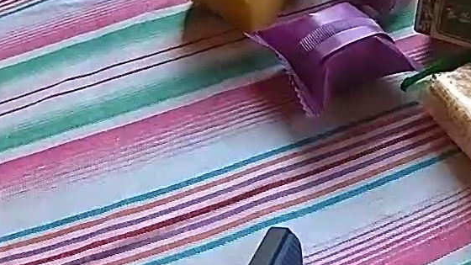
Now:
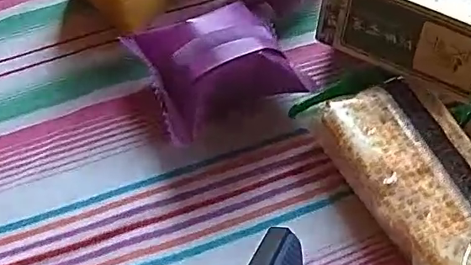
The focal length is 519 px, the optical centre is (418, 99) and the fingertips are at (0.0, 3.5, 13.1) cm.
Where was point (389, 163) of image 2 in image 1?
out of view
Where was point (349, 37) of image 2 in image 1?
[444, 26]
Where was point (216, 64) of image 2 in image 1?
[339, 46]
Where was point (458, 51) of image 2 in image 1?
out of view
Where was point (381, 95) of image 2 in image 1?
out of view
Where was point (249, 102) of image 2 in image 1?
[366, 80]
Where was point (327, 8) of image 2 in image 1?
[424, 3]
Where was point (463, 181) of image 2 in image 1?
out of view
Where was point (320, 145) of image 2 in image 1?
[428, 113]
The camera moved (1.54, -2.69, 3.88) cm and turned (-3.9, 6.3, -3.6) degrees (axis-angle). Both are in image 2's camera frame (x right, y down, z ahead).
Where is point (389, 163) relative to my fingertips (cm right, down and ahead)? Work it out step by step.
Same point in image 1: out of view, so can't triangulate
Depth ~ 17.1 cm
Right of the camera = (x - centre x) * depth / focal length = (389 - 418) * 17.1 / 519 = -1.0 cm
Down from the camera = (y - centre y) * depth / focal length = (163 - 99) * 17.1 / 519 = 2.1 cm
Offset = (right, down, depth) - fingertips = (-1.0, 2.1, 17.1) - (0.0, 3.5, 13.1) = (-1.0, -1.4, 4.0) cm
Is that point where the fingertips would close? no
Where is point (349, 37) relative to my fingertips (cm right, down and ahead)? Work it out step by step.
Same point in image 1: (444, 26)
Lens distortion: small
Without the rotation = (444, 26) rotated by (3.9, -6.3, 3.6) degrees = (393, -10)
Disparity in y = -10 - 37 = -47 px
Pixels from centre = -10 - 99 = -109 px
Depth = (focal length * move down - pixels from centre * move ahead) / disparity = (519 * (-2.69) - (-109) * 3.88) / (-47) = (-1396.11 - (-422.92)) / (-47) = -973.19 / (-47) = 20.7 cm
Right of the camera = (x - centre x) * depth / focal length = (349 - 418) * 20.7 / 519 = -2.8 cm
Down from the camera = (y - centre y) * depth / focal length = (37 - 99) * 20.7 / 519 = -2.5 cm
Offset = (right, down, depth) - fingertips = (-2.8, -2.5, 20.7) - (0.0, 3.5, 13.1) = (-2.8, -6.0, 7.6) cm
Is that point where the fingertips would close? no
